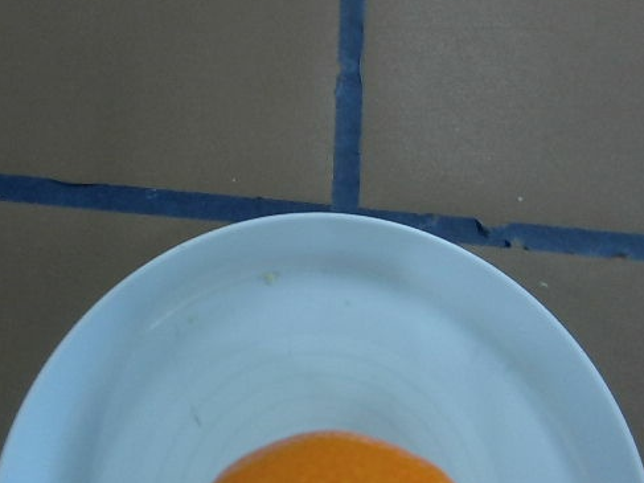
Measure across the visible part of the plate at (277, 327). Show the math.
Actual size ≈ 17.2 cm
Edge pixels: (32, 387), (606, 387)
Apparent size = 606 - 32 = 574 px
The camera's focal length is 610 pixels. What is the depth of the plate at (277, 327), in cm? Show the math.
Depth = focal length · actual size / apparent size = 610 · 17.2 / 574 = 18.3 cm
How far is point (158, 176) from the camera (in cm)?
21.8
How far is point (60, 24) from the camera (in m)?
0.233
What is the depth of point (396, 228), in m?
0.195
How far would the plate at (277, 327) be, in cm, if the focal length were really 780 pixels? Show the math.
Depth = focal length · actual size / apparent size = 780 · 17.2 / 574 = 23.4 cm
